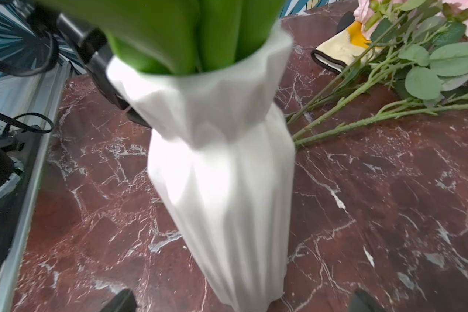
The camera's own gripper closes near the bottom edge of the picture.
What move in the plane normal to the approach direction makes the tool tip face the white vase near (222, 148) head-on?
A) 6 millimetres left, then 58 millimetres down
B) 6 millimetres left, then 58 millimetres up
B) 6 millimetres left, then 58 millimetres up

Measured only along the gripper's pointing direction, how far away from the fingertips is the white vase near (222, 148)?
5 millimetres

